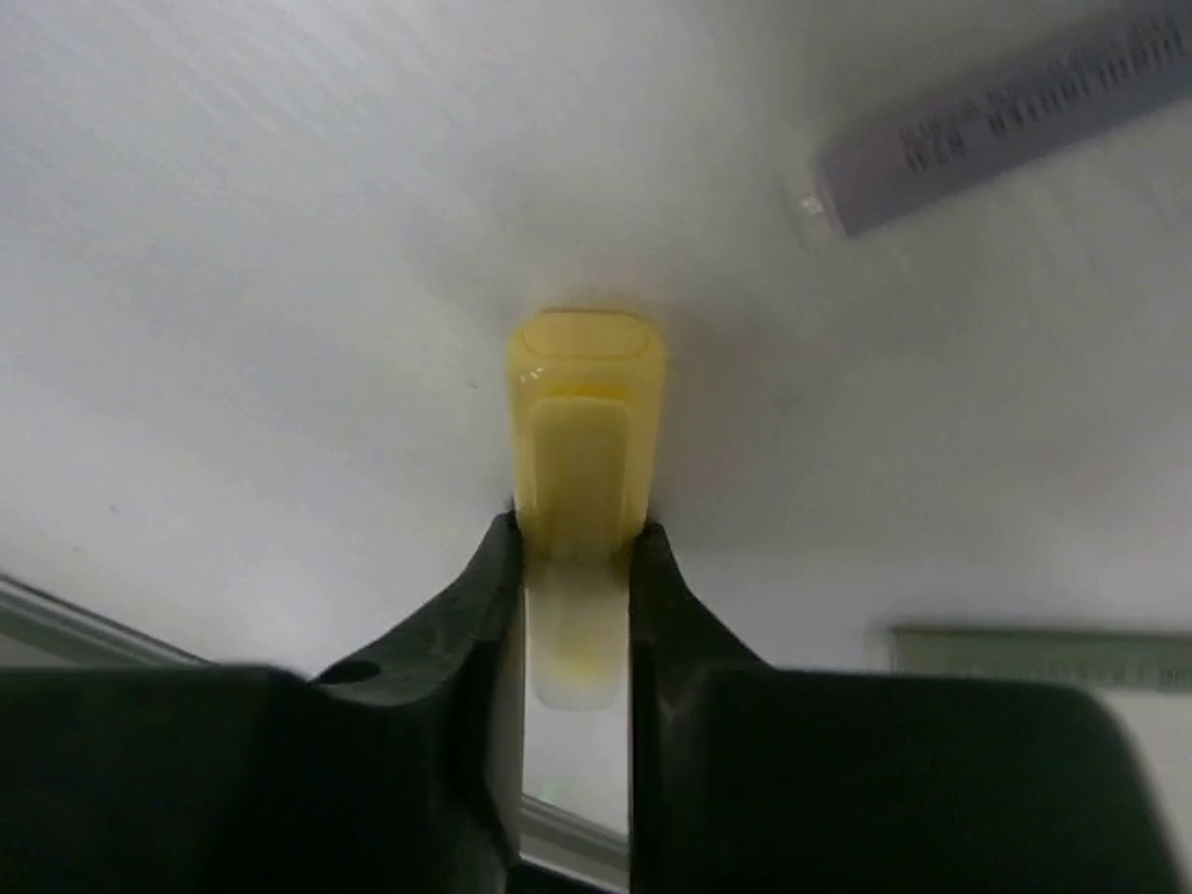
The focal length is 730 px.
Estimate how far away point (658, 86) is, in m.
0.085
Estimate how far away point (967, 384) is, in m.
0.111
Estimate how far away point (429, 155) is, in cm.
9.5
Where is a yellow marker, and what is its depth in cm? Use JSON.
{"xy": [585, 367], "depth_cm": 10.5}
